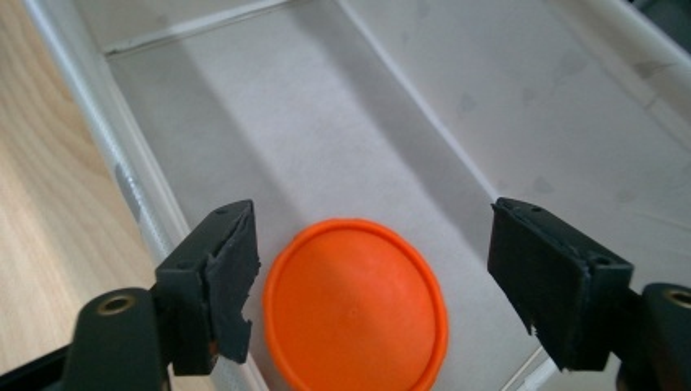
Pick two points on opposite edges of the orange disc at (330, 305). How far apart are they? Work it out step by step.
Physical span ≈ 14.4 cm
Edge pixels: (264, 305), (444, 305)
Span in the image = 444 - 264 = 180 px
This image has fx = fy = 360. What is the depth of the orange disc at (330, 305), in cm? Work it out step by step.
Depth = focal length · physical span / span in the image = 360 · 14.4 / 180 = 28.8 cm
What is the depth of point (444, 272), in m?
0.317
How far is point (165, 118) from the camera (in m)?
0.326
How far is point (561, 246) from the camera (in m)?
0.073
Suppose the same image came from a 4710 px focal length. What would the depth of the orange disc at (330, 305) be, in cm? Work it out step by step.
Depth = focal length · physical span / span in the image = 4710 · 14.4 / 180 = 376.8 cm
